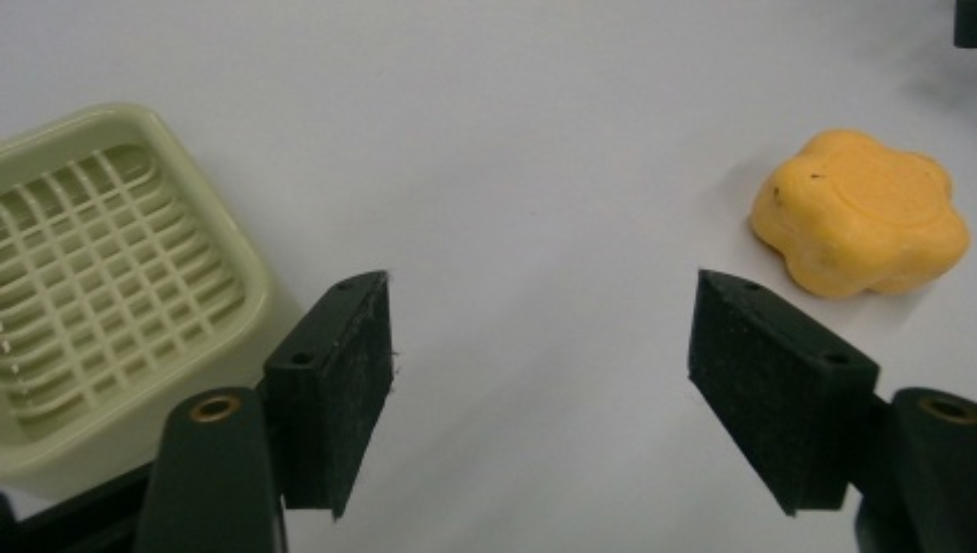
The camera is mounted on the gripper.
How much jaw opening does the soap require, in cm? ~6.3 cm
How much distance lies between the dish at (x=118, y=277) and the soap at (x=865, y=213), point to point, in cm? ~24.6 cm
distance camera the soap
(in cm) ~16.3 cm
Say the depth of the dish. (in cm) ~16.2 cm
